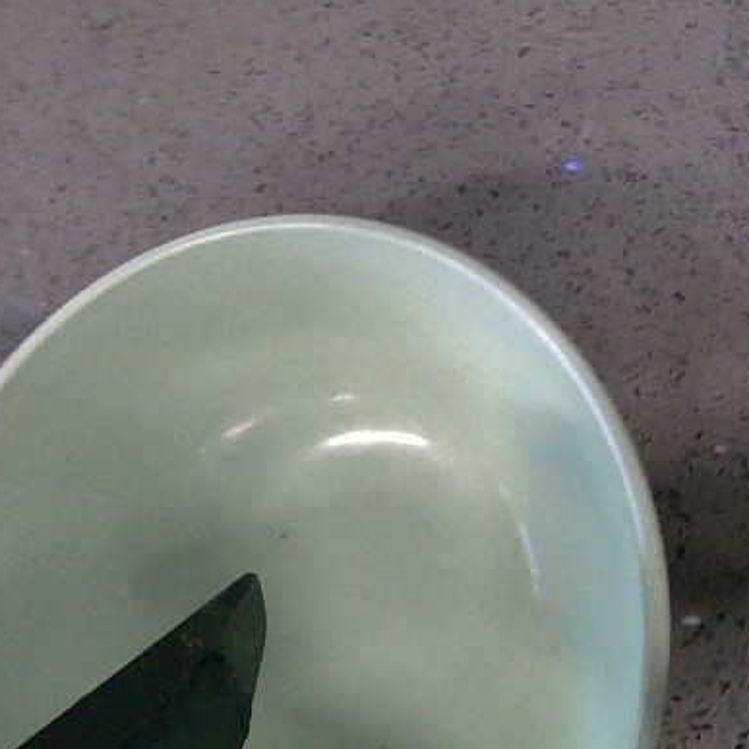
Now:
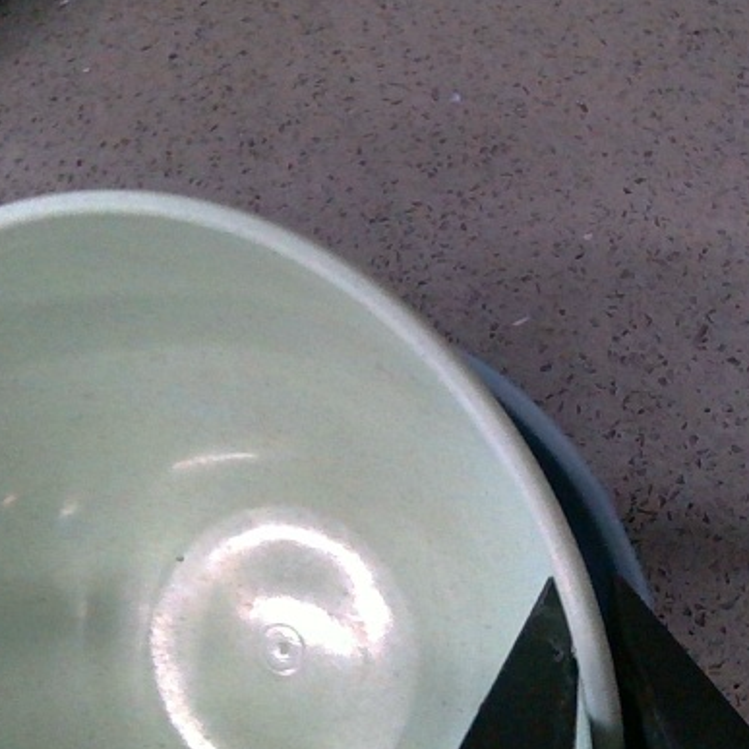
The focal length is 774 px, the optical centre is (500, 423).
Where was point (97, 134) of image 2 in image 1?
out of view
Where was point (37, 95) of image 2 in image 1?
out of view
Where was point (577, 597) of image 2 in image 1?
moved
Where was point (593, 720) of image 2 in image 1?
moved
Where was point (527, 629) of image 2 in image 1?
on the gripper
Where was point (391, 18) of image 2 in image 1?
out of view
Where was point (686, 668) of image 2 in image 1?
on the gripper
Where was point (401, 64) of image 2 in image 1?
out of view
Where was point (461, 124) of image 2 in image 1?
out of view
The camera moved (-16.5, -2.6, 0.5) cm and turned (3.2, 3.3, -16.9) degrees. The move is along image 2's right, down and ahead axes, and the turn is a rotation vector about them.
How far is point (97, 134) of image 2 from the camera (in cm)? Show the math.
In image 1: out of view, so can't triangulate
Depth by eye: about 22.5 cm
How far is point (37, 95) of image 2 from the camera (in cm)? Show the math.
In image 1: out of view, so can't triangulate
Depth by eye: about 23.2 cm
